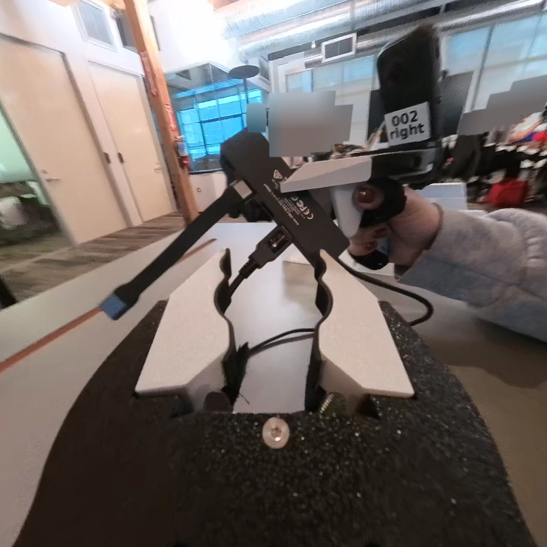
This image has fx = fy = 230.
Please tell me whether the surface at column 502, row 439 or the surface at column 233, row 226 is farther from the camera. -> surface at column 233, row 226
Nearer to camera: the surface at column 216, row 192, or the surface at column 101, row 254? -> surface at column 101, row 254
The surface at column 198, row 181 or the surface at column 185, row 210: which one is farther away from the camera? -> surface at column 198, row 181
